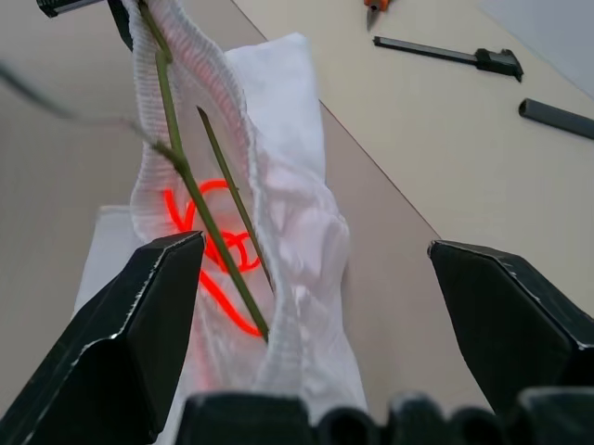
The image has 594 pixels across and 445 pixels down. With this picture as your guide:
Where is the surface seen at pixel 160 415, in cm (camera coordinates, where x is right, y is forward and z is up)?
(-2.4, 6.6, -3.6)

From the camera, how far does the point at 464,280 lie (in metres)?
0.085

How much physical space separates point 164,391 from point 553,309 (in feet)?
0.232

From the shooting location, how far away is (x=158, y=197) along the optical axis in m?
0.200

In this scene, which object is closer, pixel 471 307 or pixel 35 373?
pixel 35 373

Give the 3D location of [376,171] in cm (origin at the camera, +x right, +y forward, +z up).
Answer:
(8.7, 38.6, 5.2)

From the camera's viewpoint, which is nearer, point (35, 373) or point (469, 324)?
point (35, 373)

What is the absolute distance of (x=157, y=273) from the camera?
68 mm

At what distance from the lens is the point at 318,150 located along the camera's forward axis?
38.3cm

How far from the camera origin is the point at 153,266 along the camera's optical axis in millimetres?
70

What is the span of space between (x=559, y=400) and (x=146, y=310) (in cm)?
6.2

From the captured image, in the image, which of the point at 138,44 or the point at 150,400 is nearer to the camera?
the point at 150,400

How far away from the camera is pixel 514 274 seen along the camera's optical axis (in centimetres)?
6.9

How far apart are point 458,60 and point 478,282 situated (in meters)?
0.535

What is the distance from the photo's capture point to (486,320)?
75 millimetres

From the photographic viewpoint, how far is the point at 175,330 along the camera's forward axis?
76 mm

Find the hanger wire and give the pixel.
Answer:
[191, 182]

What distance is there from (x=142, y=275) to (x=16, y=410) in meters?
0.026
